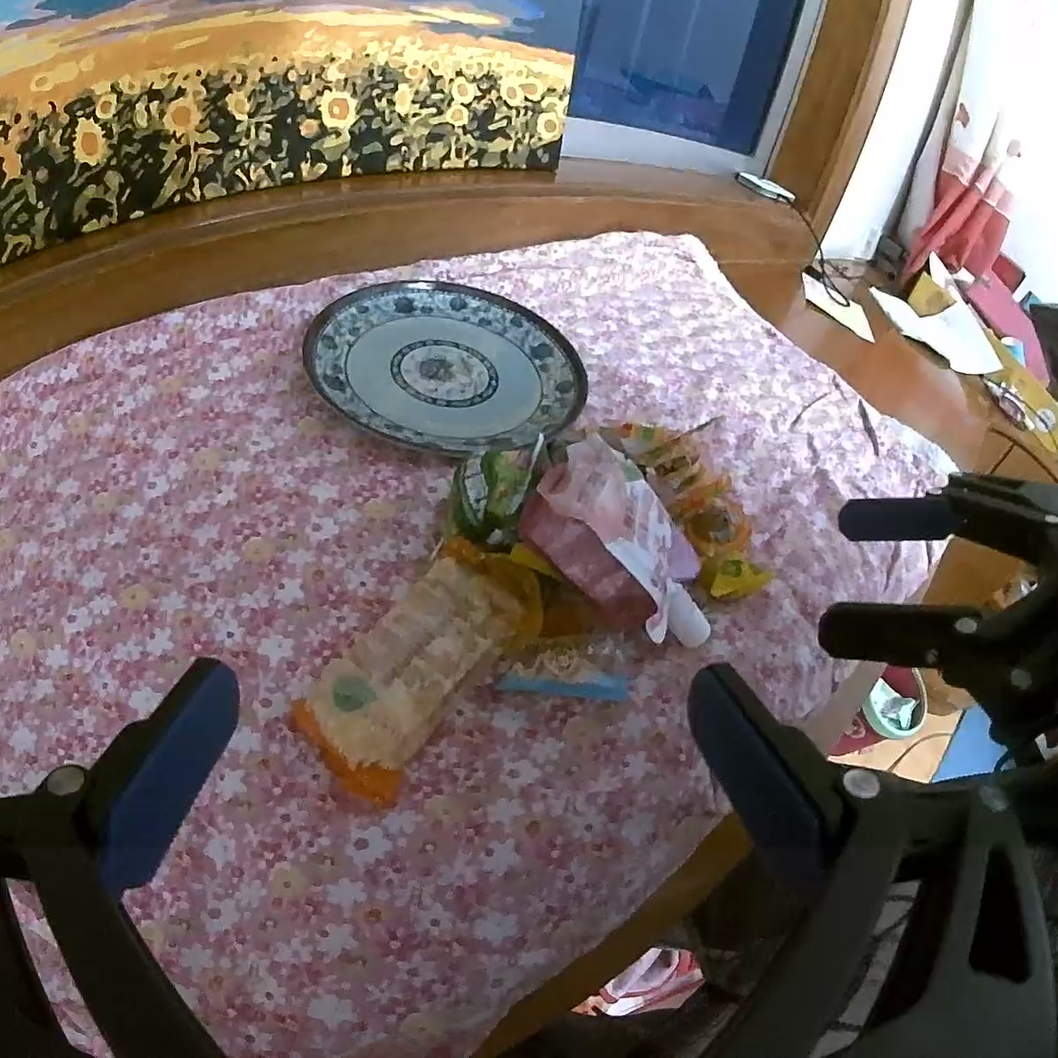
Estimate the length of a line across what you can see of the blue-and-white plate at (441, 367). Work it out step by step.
True span ≈ 17.5 cm
Edges: (305, 340), (586, 395)
Span in the image = √((586 - 305)² + (395 - 340)²) = 286 px
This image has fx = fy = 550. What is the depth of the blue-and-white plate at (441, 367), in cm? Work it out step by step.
Depth = focal length × true span / span in the image = 550 × 17.5 / 286 = 33.7 cm
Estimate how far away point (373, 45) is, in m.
0.277
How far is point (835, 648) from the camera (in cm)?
13.2
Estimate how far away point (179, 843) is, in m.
0.144
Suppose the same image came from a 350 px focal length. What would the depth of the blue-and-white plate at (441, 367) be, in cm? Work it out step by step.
Depth = focal length × true span / span in the image = 350 × 17.5 / 286 = 21.4 cm
